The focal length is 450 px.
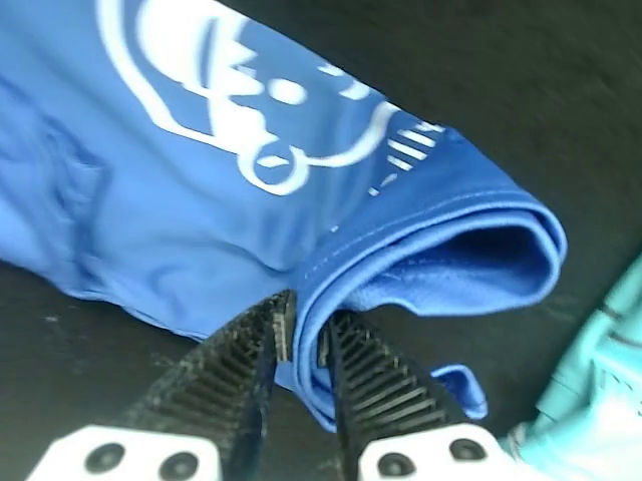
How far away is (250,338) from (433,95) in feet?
0.514

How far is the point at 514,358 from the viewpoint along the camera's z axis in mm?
256

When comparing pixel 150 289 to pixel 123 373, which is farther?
pixel 123 373

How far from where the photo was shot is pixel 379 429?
0.084 metres

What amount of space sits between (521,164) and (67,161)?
0.691 ft

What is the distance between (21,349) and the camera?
0.256 m

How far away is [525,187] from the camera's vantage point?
230 millimetres

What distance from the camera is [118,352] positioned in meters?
0.257

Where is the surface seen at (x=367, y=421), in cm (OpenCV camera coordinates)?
(1.0, 3.5, 8.6)

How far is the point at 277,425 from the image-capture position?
0.270 metres

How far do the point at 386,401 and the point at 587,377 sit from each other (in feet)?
0.633

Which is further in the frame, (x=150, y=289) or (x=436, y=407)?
(x=150, y=289)

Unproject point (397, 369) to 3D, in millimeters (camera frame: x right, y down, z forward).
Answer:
(17, 29, 98)

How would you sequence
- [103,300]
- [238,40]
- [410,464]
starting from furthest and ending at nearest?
1. [103,300]
2. [238,40]
3. [410,464]

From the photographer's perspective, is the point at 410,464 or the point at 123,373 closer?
the point at 410,464

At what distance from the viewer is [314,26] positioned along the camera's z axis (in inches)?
8.16

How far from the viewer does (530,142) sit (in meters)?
0.223

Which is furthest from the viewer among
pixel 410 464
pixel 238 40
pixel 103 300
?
pixel 103 300

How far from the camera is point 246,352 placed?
10.5 cm

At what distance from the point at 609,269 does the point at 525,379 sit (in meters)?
0.076

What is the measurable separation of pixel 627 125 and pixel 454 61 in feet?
0.301

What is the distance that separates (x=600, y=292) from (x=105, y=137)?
0.257 m

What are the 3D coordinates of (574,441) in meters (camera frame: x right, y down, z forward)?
(0.128, 0.103, 0.227)
